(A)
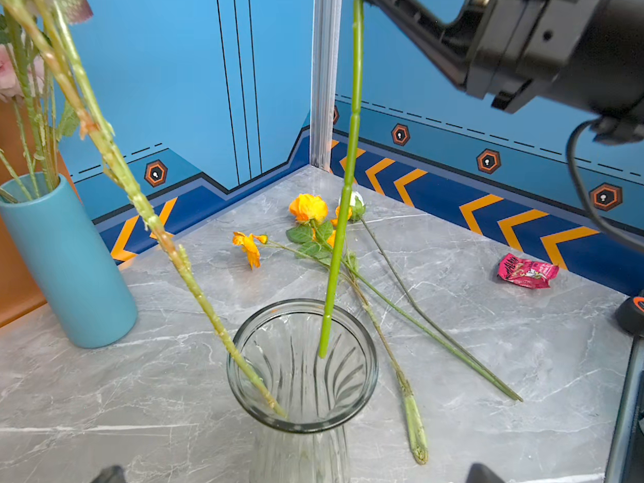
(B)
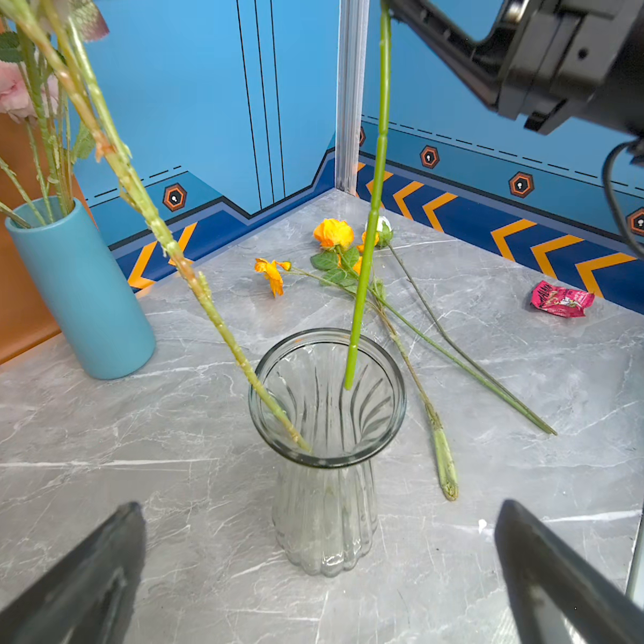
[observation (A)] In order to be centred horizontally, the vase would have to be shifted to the right.
